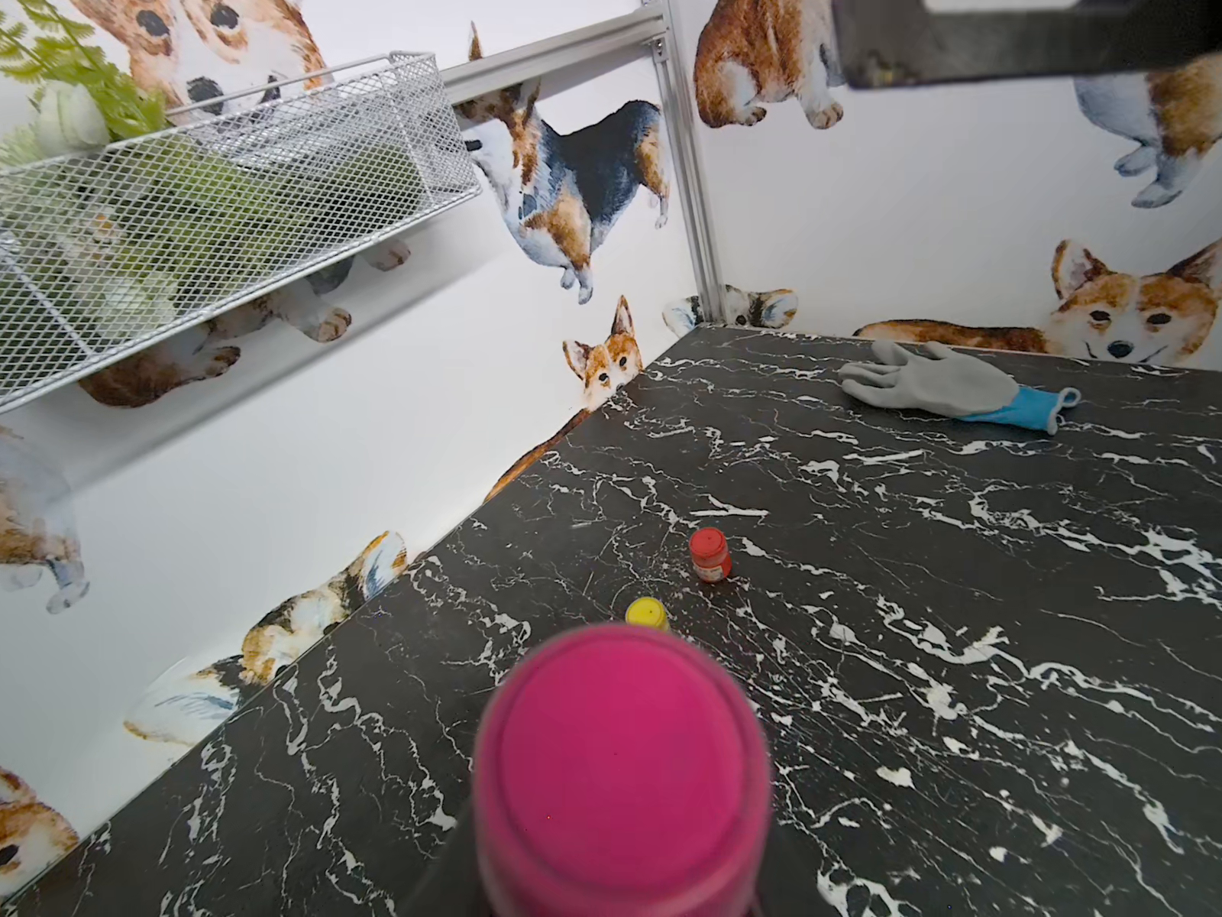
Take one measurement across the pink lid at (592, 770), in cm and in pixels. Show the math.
Actual size ≈ 3.5 cm
Edge pixels: (473, 770), (768, 770)
Size in pixels = 768 - 473 = 295 px
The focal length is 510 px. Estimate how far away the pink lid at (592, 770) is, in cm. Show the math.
Depth = focal length · actual size / size in pixels = 510 · 3.5 / 295 = 6.1 cm
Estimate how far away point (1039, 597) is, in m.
0.38
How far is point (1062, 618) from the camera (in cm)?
35.9
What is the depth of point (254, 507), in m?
0.53
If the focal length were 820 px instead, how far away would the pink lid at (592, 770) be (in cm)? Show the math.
Depth = focal length · actual size / size in pixels = 820 · 3.5 / 295 = 9.7 cm
